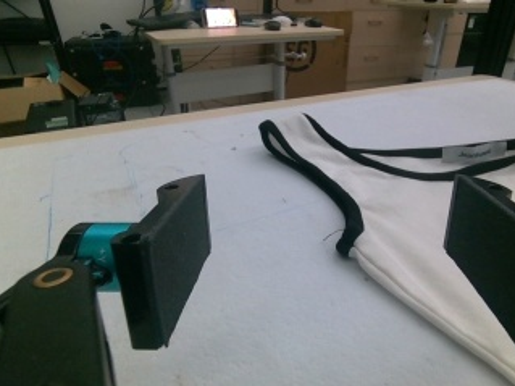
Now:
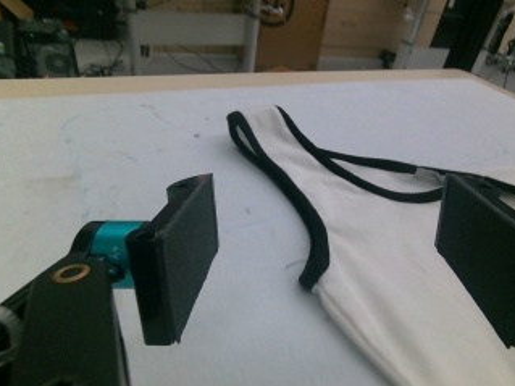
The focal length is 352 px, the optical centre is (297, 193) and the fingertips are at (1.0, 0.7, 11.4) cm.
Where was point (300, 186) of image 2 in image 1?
[332, 176]
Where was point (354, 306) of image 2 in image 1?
[390, 263]
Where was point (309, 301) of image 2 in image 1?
[348, 265]
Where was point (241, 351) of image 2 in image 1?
[286, 308]
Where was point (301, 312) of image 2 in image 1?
[340, 275]
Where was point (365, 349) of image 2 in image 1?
[405, 298]
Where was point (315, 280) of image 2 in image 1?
[351, 244]
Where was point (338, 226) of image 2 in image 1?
[370, 205]
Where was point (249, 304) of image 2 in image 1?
[291, 271]
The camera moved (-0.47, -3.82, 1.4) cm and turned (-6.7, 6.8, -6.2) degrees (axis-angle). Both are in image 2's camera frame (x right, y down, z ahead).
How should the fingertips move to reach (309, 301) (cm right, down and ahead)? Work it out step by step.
Same point in image 1: (348, 265)
Lens distortion: small
Corrected for the turn = (348, 265) rotated by (6.7, -6.8, 6.2) degrees = (300, 225)
Shift in y = 225 - 301 = -76 px
Pixels from centre = 225 - 193 = 32 px
Depth = (focal length * move down - pixels from centre * move ahead) / shift = (352 * (-3.82) - 32 * 1.4) / (-76) = (-1344.64 - 44.8) / (-76) = -1389.44 / (-76) = 18.3 cm
Right of the camera = (x - centre x) * depth / focal length = (309 - 297) * 18.3 / 352 = 0.6 cm
Down from the camera = (y - centre y) * depth / focal length = (301 - 193) * 18.3 / 352 = 5.6 cm
Offset = (right, down, depth) - fingertips = (0.6, 5.6, 18.3) - (1.0, 0.7, 11.4) = (-0.4, 4.9, 6.9) cm
Between the fingers? no
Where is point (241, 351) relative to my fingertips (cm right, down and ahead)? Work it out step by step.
Same point in image 1: (286, 308)
Lens distortion: small
Corrected for the turn = (286, 308) rotated by (6.7, -6.8, 6.2) degrees = (235, 261)
Shift in y = 261 - 351 = -90 px
Pixels from centre = 261 - 193 = 68 px
Depth = (focal length * move down - pixels from centre * move ahead) / shift = (352 * (-3.82) - 68 * 1.4) / (-90) = (-1344.64 - 95.2) / (-90) = -1439.84 / (-90) = 16.0 cm
Right of the camera = (x - centre x) * depth / focal length = (241 - 297) * 16.0 / 352 = -2.5 cm
Down from the camera = (y - centre y) * depth / focal length = (351 - 193) * 16.0 / 352 = 7.2 cm
Offset = (right, down, depth) - fingertips = (-2.5, 7.2, 16.0) - (1.0, 0.7, 11.4) = (-3.5, 6.5, 4.6) cm
Between the fingers? no
